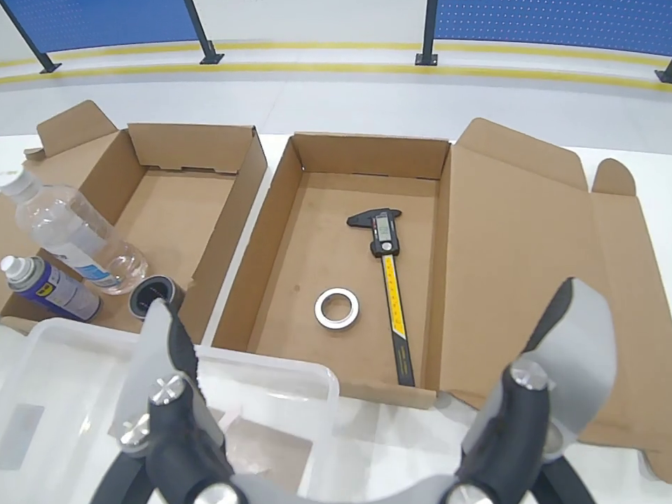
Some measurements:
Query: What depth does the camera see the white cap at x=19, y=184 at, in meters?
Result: approx. 0.276 meters
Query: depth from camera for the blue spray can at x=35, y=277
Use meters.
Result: approx. 0.329 meters
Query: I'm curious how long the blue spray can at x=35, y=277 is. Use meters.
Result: approx. 0.108 meters
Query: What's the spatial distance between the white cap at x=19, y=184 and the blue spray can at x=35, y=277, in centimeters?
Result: approx. 10.3 centimeters
